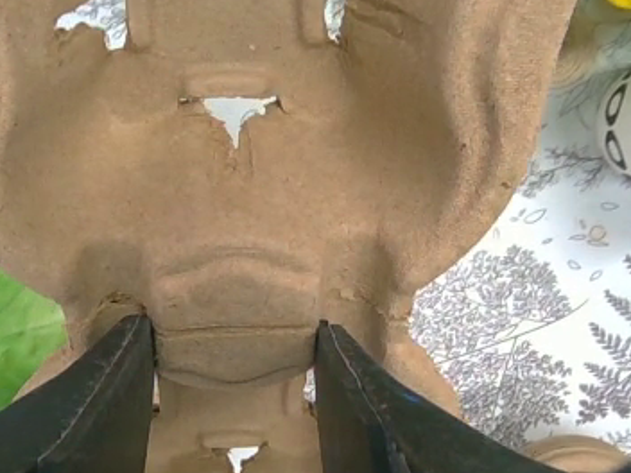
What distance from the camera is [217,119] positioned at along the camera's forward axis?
0.515 feet

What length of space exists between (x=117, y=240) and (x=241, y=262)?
2.5 centimetres

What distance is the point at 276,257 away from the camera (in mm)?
139

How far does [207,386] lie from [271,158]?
0.169 feet

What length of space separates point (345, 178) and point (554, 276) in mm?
247

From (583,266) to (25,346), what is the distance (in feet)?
0.88

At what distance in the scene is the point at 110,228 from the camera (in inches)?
5.41

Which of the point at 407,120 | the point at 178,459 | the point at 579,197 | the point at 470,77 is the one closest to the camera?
the point at 470,77

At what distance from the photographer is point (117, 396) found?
10.2cm

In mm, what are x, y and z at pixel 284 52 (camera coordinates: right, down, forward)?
(-7, -39, 152)

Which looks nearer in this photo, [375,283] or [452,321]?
[375,283]

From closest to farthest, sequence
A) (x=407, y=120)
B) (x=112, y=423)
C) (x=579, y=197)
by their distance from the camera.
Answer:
1. (x=112, y=423)
2. (x=407, y=120)
3. (x=579, y=197)

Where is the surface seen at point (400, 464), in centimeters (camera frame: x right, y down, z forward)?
(0.9, 2.5, 7.7)

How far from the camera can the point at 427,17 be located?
0.12 meters

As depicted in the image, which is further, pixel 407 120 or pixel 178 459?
pixel 178 459

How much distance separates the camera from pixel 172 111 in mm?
153

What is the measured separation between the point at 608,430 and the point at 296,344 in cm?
29.0

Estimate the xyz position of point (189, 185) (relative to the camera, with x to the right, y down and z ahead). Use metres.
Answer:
(-0.026, -0.011, 0.145)

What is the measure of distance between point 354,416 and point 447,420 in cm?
1.3

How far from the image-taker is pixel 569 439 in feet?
1.10

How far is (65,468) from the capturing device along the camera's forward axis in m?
0.07

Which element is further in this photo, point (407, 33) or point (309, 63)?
point (309, 63)

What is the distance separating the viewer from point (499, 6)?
0.373ft
